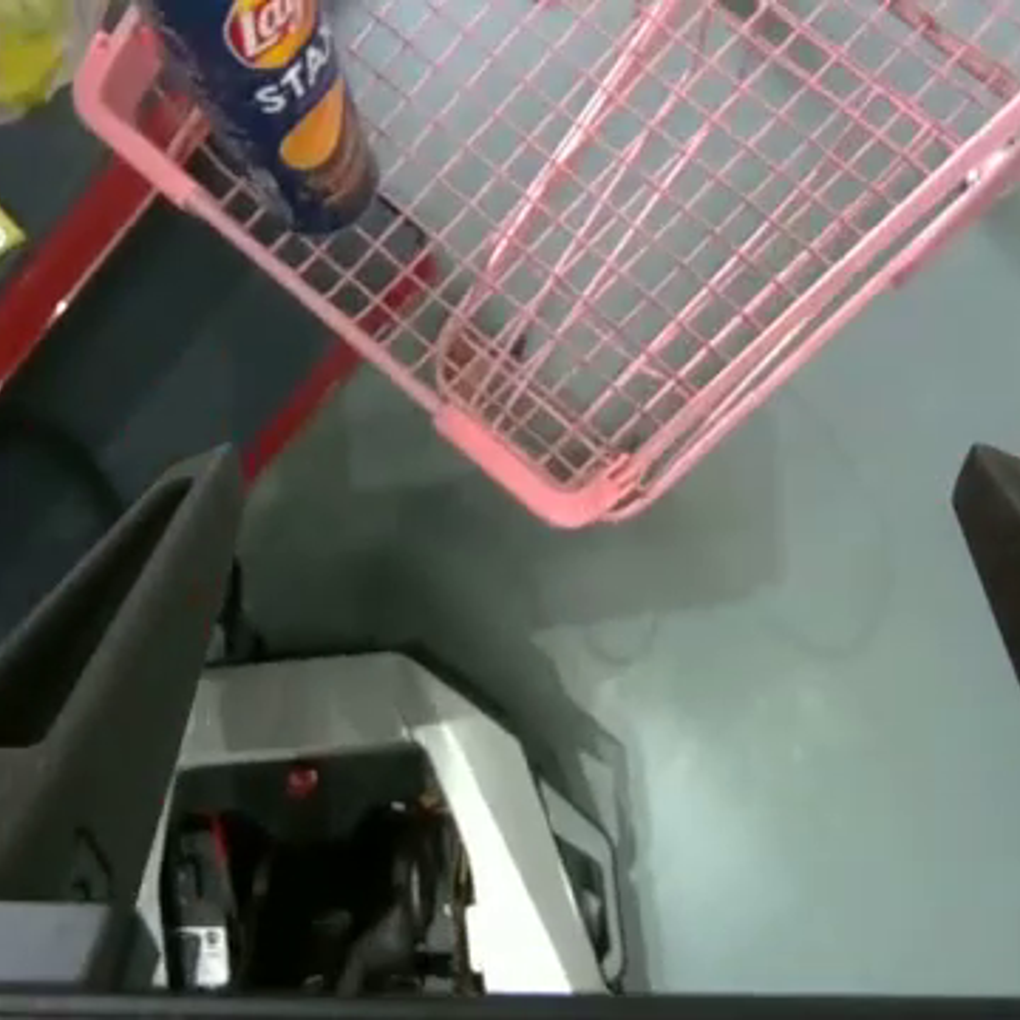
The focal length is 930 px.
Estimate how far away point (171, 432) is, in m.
1.067
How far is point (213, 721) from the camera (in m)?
0.935
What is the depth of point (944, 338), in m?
0.998
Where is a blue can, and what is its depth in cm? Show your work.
Location: (273, 117)
Opposite edges: (216, 129), (339, 59)
Size in the image = sqrt((339 - 216)^2 + (129 - 59)^2) = 142 px
Physical size ≈ 6.2 cm
Depth = focal length * physical size / size in the image = 930 * 6.2 / 142 = 40.6 cm
